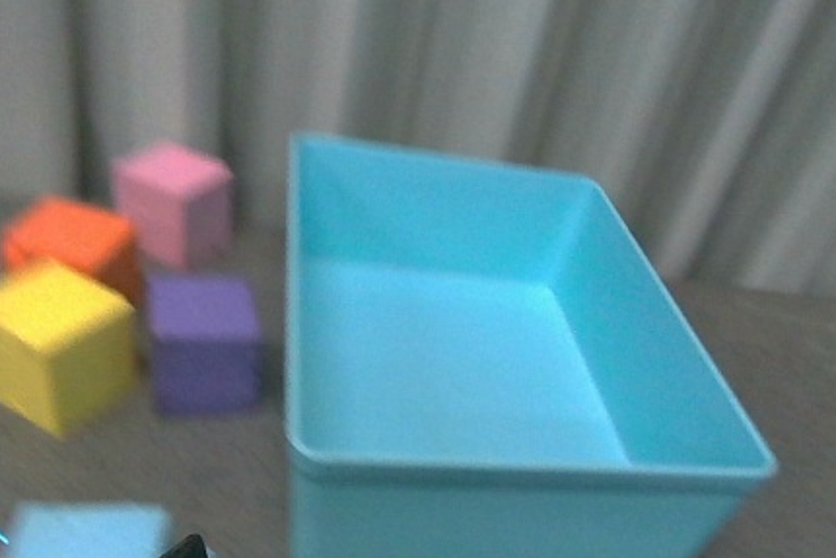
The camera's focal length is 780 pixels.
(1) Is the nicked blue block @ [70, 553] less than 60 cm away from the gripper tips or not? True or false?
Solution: true
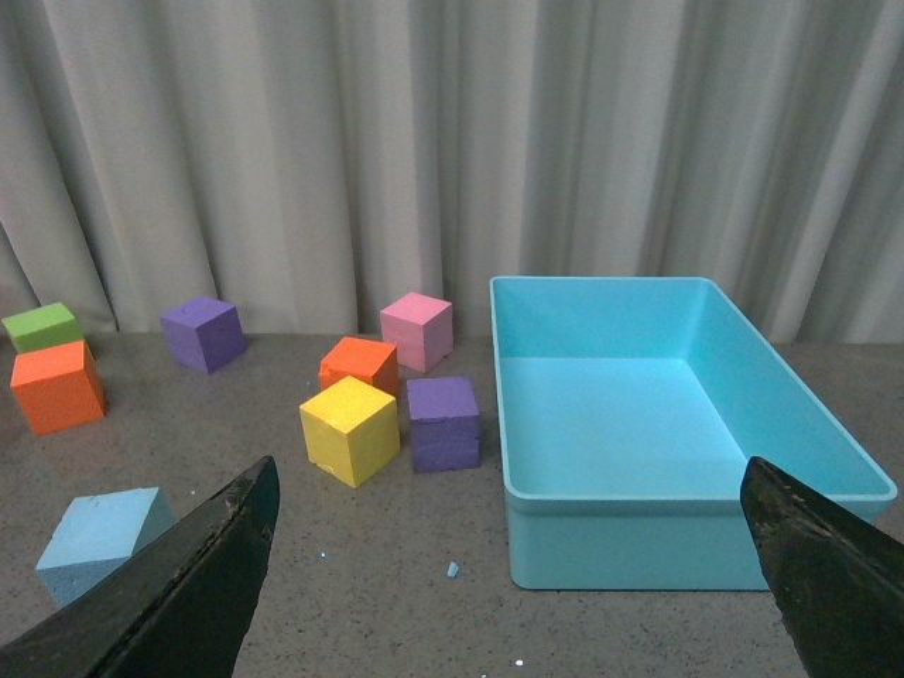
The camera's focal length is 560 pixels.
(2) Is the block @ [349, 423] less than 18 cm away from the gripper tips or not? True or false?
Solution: false
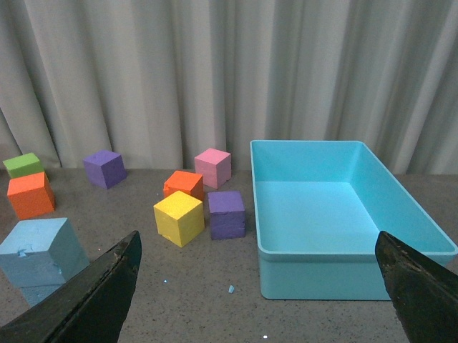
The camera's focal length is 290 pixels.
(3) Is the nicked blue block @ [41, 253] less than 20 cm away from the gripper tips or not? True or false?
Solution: false
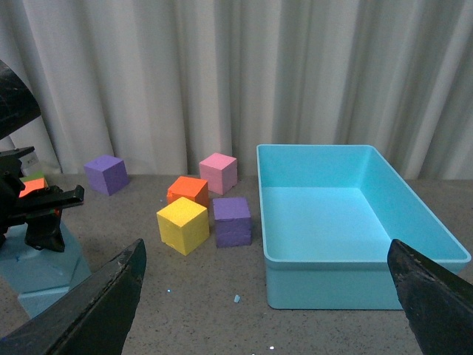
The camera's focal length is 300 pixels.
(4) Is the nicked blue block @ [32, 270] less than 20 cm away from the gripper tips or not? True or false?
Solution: false
